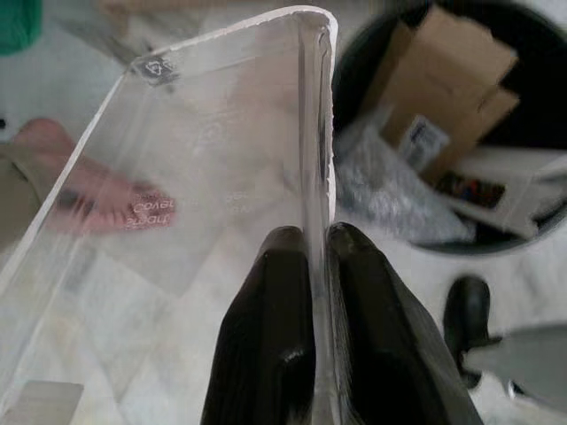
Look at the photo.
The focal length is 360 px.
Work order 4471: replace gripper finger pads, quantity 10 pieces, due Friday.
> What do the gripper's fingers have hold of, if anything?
The gripper is holding a clear, see-through plastic item by its edge.
> What's the spatial distance between the spot at (x=443, y=74) and the point at (x=357, y=165)? Use centimeters.
14.8 cm
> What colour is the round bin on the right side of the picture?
The round bin is black.
> What's the camera's distance to the point at (x=511, y=214)? Use centimeters.
37.9 cm
> Give the depth of the point at (x=357, y=165) relative to the camera. Use centimeters.
38.4 cm
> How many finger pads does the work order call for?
10 pieces
> Give me the range from the camera to the spot at (x=443, y=74). Use centimeters.
40.4 cm
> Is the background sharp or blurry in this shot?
Somewhat blurry
